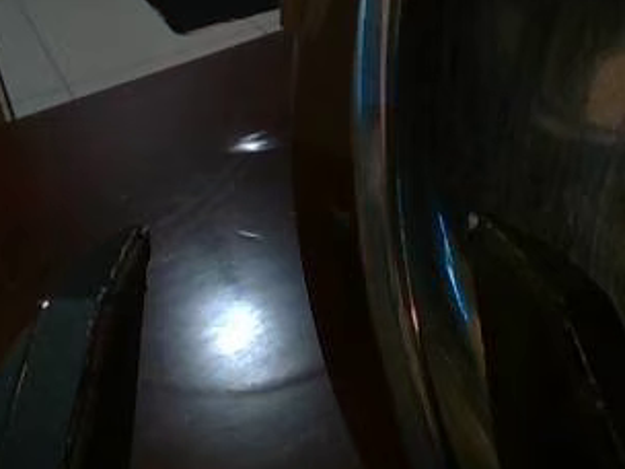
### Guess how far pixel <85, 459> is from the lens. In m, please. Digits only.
0.074

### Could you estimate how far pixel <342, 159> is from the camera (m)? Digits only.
0.090

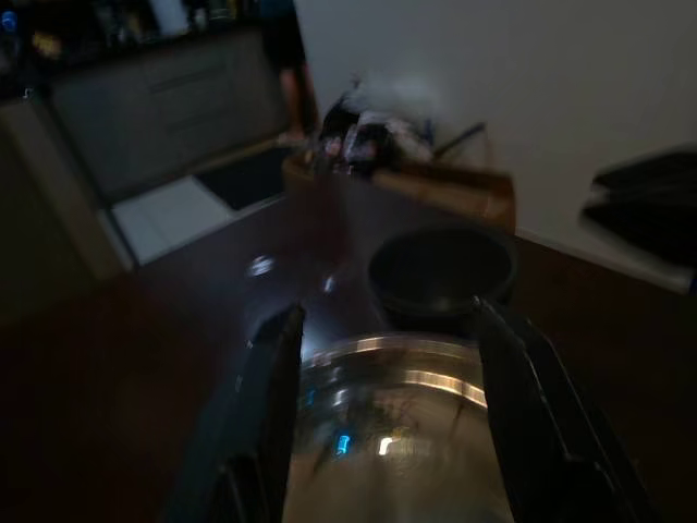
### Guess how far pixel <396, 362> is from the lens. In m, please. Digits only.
0.248

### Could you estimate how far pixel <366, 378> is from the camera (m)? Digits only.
0.250

